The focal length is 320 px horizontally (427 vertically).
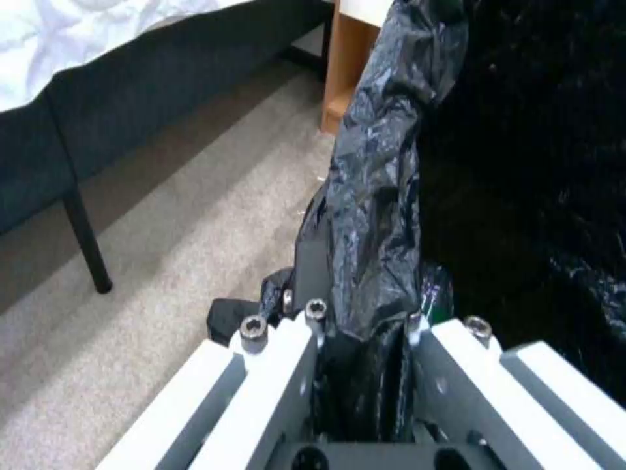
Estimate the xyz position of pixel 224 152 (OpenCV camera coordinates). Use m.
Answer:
(-0.249, -0.171, 0.899)

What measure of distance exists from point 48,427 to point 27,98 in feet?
1.158

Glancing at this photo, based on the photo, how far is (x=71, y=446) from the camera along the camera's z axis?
44.8 cm

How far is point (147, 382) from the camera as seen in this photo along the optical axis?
1.682ft

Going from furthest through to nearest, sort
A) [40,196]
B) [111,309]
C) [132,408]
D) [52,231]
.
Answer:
[52,231]
[111,309]
[132,408]
[40,196]

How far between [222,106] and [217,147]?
0.191 meters

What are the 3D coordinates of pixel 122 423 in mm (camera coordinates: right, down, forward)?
(-286, 214, 473)

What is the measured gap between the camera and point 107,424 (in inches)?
18.48

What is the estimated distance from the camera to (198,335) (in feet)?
1.876

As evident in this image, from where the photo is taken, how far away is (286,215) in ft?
2.566

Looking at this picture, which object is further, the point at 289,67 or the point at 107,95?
the point at 289,67

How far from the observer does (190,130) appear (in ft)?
3.097

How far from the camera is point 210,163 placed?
0.864 metres

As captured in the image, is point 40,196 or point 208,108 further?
point 208,108

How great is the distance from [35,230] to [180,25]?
1.493 ft

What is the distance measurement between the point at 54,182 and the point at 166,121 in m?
0.203

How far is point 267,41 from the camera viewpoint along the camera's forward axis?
795mm

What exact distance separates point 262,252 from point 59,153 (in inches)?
14.83

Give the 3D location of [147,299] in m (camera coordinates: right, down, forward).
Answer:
(-0.313, 0.094, 0.601)

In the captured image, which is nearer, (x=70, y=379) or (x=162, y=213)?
(x=70, y=379)

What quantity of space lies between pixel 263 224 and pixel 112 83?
0.368 m

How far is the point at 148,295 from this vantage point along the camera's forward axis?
60.5 centimetres

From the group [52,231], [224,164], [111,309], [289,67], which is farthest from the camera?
[289,67]
